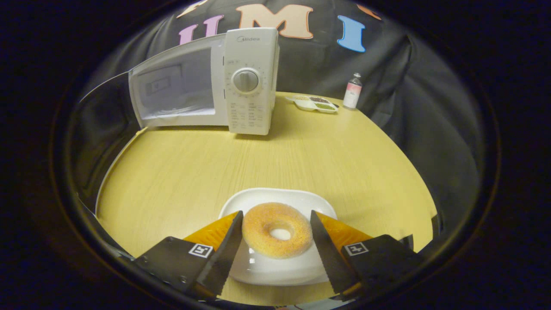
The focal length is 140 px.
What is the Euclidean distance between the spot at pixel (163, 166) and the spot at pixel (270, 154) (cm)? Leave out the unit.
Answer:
22.0
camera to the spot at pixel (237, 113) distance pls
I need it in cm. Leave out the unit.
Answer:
23.9
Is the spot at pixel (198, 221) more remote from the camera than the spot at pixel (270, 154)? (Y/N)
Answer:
N
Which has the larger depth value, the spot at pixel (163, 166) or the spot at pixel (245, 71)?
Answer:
spot at pixel (163, 166)
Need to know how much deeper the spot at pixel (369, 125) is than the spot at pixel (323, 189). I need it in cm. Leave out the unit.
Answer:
21.9
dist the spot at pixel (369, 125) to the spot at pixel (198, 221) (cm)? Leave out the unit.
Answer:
57.9
